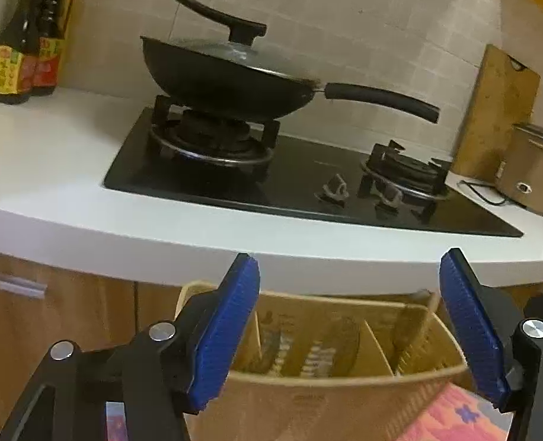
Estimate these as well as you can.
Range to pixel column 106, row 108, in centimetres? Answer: Somewhere near 66.7 centimeters.
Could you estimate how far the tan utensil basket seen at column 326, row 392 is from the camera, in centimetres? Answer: 18.7 centimeters.
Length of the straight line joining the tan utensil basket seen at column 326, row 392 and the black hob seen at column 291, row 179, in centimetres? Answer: Around 40.8 centimeters.
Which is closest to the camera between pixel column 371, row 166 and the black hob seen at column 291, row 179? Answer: The black hob seen at column 291, row 179 is closer.
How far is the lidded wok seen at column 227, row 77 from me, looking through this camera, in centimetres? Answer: Roughly 45.6 centimeters.
